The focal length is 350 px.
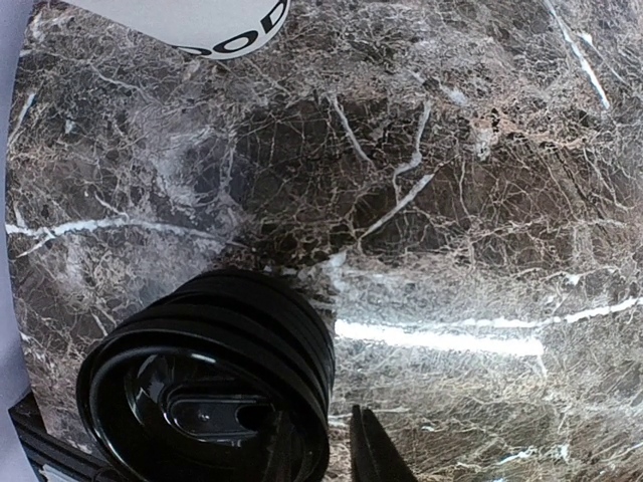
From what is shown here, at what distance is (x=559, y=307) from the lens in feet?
0.528

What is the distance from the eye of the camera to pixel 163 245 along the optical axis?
168 millimetres

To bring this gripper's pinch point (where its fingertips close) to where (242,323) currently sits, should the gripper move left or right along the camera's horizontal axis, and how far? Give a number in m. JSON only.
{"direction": "left", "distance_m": 0.023}

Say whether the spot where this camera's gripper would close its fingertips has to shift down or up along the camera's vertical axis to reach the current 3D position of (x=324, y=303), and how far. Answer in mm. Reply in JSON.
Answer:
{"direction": "up", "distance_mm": 24}

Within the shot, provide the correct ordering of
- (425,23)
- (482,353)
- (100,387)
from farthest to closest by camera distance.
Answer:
1. (482,353)
2. (425,23)
3. (100,387)

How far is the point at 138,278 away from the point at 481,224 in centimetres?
18.2

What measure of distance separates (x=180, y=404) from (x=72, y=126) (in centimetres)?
16.3

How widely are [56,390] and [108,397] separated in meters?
0.175

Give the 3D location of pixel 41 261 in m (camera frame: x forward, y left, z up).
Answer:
(0.177, 0.178, -0.013)

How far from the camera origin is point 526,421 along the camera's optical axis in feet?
0.585

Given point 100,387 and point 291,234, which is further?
point 291,234

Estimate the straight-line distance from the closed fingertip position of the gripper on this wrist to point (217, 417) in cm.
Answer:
3.8

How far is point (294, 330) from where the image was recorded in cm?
11.9

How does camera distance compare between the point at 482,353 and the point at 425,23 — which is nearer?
the point at 425,23

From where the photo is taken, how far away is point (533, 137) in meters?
0.144

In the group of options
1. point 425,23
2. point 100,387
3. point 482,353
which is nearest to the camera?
point 100,387

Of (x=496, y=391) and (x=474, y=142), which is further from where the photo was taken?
(x=496, y=391)

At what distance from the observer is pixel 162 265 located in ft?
0.559

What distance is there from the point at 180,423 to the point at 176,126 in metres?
0.133

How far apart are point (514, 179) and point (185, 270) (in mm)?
173

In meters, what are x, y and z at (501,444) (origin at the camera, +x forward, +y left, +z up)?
(0.183, -0.129, -0.138)

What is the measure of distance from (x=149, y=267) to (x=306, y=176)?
0.319 feet

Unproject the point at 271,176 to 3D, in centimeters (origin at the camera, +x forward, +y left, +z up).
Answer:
(15.7, 1.9, 3.1)

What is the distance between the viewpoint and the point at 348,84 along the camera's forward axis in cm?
14.6

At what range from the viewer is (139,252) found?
0.170 meters

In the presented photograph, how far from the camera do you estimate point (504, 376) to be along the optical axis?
17.2 cm

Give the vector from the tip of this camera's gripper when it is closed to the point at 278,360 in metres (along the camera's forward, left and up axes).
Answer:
(0.002, 0.012, 0.020)
